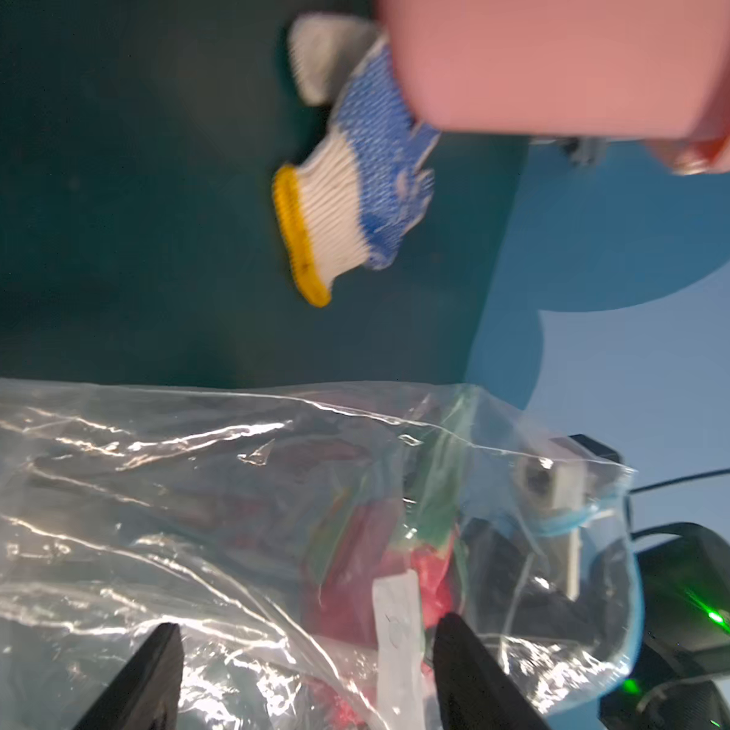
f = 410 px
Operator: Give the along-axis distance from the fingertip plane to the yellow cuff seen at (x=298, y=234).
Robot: About 15.6 cm.
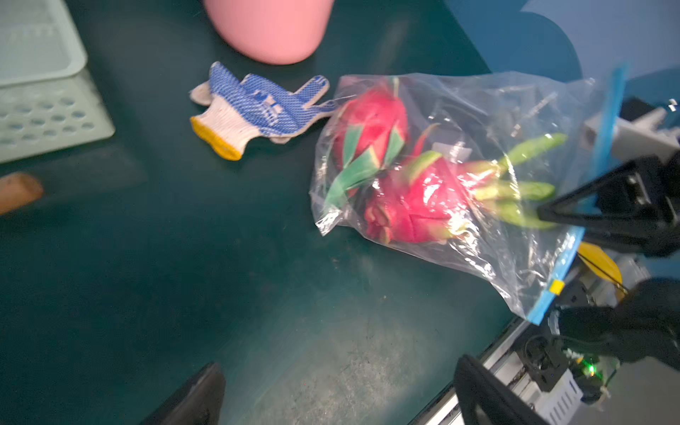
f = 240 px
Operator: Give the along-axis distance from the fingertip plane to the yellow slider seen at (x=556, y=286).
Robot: About 11.5 cm.
